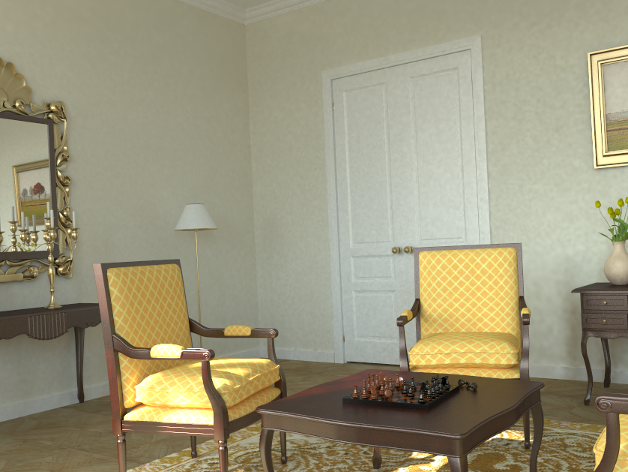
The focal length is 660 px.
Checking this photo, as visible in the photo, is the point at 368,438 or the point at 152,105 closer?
the point at 368,438

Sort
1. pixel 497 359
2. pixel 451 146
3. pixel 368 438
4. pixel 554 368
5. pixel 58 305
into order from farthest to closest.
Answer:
pixel 451 146 > pixel 554 368 > pixel 58 305 > pixel 497 359 > pixel 368 438

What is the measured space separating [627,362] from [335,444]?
2507 millimetres

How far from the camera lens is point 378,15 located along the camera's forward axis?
610 cm

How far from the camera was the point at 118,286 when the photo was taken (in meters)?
3.09

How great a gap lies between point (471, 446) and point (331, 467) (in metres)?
1.29

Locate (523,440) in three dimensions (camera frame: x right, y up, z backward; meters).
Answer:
(1.15, -1.12, -3.60)

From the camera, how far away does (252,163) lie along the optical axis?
7009 mm

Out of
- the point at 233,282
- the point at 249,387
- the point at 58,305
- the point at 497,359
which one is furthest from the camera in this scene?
the point at 233,282

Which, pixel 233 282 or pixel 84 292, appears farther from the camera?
pixel 233 282

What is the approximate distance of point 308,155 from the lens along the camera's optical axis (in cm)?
658

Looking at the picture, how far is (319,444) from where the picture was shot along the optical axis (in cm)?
372

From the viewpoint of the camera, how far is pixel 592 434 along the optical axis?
12.0 feet

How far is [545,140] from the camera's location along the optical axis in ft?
17.1

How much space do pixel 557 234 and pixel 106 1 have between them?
164 inches

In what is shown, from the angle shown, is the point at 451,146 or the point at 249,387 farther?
the point at 451,146

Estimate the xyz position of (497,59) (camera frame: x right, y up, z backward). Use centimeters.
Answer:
(151, 144, -544)

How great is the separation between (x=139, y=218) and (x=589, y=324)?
3707mm

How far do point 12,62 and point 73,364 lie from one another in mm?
2301

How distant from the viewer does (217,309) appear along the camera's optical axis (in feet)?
21.3

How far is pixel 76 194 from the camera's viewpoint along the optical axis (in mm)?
5302

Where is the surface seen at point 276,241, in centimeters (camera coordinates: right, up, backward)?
(-39, -5, -684)

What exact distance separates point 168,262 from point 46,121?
2.19m
